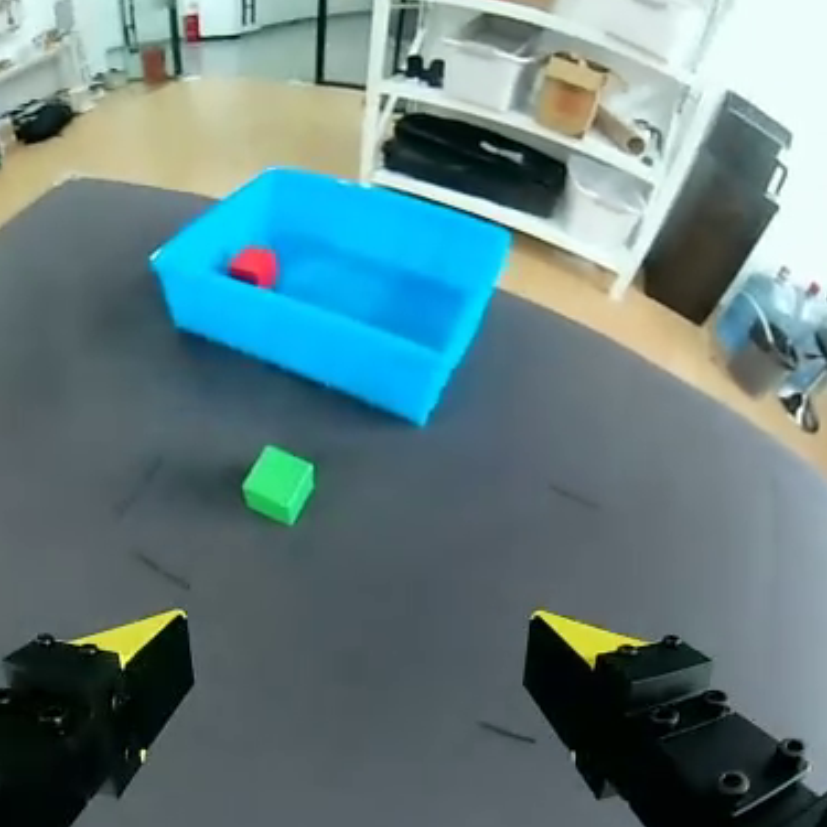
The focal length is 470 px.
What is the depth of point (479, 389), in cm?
34.0
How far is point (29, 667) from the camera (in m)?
0.06
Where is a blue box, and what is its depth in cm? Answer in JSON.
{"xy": [336, 351], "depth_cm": 29.0}
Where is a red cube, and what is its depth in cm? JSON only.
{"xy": [250, 270], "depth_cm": 34.2}
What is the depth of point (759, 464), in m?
0.34
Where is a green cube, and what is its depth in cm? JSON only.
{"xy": [278, 486], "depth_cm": 25.7}
